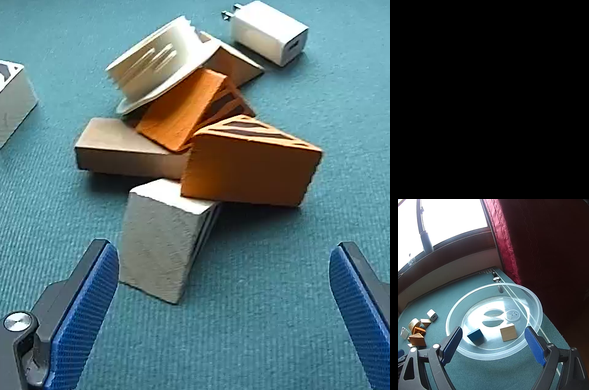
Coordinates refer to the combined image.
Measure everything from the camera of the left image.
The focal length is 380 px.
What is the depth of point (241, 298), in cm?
14.5
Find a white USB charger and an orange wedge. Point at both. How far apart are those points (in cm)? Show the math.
White USB charger: at (270, 32), depth ≈ 22.5 cm
Orange wedge: at (251, 166), depth ≈ 15.4 cm
Difference in the image plane ≈ 8.0 cm
Depth difference = 22.5 - 15.4 = 7.1 cm
Distance = √(difference in the image plane² + depth difference²) = √(8.0² + 7.1²) = 10.7 cm
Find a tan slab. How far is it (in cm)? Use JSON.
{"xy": [122, 154], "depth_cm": 17.1}
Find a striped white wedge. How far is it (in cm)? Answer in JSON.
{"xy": [2, 95], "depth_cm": 18.6}
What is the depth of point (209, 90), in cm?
17.0
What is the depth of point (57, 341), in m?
0.069
